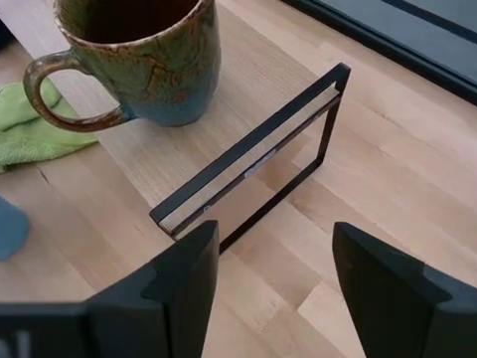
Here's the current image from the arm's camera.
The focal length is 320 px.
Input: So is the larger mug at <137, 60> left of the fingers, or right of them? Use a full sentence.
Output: From the hand's current position, the larger mug at <137, 60> is to the left.
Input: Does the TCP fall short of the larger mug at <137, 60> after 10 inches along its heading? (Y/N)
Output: N
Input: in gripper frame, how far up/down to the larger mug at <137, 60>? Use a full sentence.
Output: The up/down offset of the larger mug at <137, 60> from the tool axis, in the end effector's frame, is 2.2 inches up.
